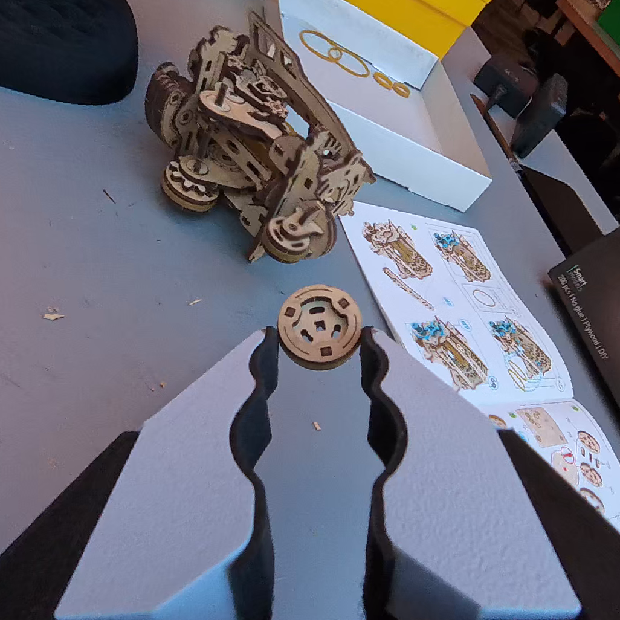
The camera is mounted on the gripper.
Q1. the point at (471, 336) or the round wooden disc @ (318, 326) nearer to camera
A1. The round wooden disc @ (318, 326).

Q2. I'd like the distance from the camera to the point at (322, 437). No need to be exact.
A2. 21 centimetres.

Q3. Which is at less depth: the point at (426, 467) or the point at (552, 176)?
A3. The point at (426, 467).

